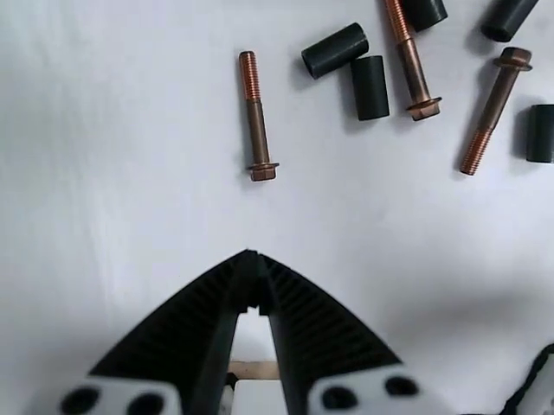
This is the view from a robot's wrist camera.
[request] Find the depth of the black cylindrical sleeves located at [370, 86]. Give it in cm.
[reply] 22.0
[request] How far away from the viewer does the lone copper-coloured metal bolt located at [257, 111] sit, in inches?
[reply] 9.0
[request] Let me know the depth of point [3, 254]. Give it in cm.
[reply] 24.8
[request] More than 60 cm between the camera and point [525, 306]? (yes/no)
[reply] No
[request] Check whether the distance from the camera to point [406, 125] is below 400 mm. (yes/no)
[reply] Yes
